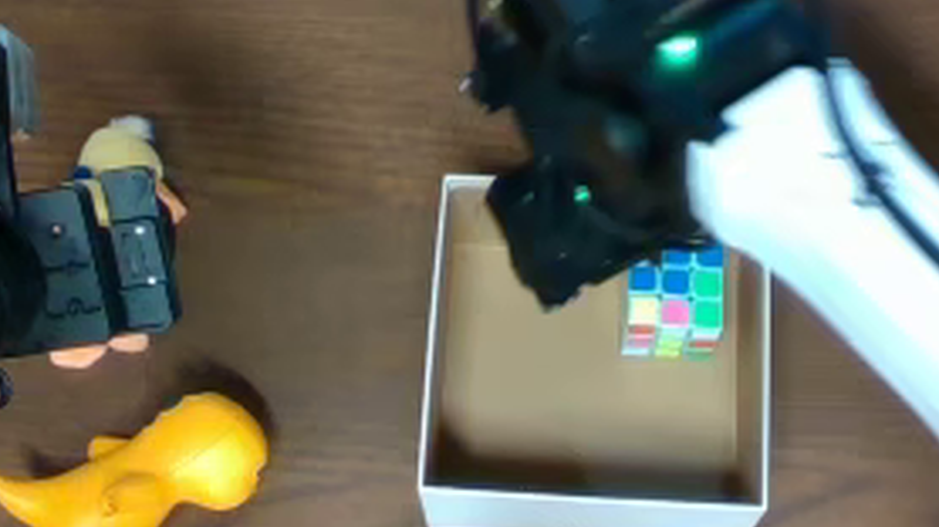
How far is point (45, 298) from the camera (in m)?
0.61
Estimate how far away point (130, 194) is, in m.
0.63
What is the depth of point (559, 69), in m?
0.65
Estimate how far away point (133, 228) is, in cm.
62.3
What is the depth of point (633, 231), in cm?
69.9
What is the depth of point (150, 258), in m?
0.62
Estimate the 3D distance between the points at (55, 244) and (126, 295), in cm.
3.8
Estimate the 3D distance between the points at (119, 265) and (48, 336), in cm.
4.0
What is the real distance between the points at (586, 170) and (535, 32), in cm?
7.1
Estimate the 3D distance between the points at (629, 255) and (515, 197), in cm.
6.1
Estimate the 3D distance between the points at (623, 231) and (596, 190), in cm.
3.0
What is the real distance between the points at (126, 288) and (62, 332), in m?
0.03
